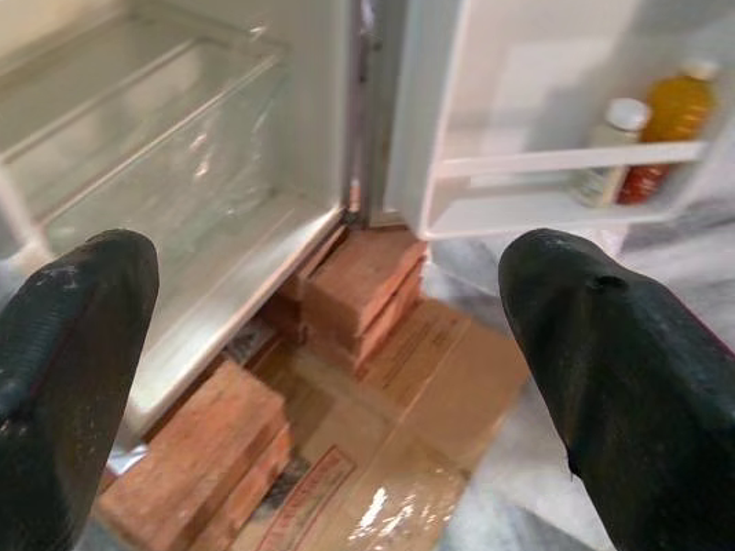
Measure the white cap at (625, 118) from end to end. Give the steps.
Real span ≈ 3.6 cm
Endpoints: (622, 130), (633, 99)
Span in pixels = √((633 - 622)² + (130 - 99)²) = 33 px
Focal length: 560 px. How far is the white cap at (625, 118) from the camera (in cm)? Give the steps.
Distance = focal length · real span / span in pixels = 560 · 3.6 / 33 = 61.1 cm
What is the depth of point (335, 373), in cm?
89.1
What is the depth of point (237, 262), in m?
0.701
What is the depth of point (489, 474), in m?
0.782
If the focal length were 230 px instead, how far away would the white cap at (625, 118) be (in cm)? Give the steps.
Distance = focal length · real span / span in pixels = 230 · 3.6 / 33 = 25.1 cm
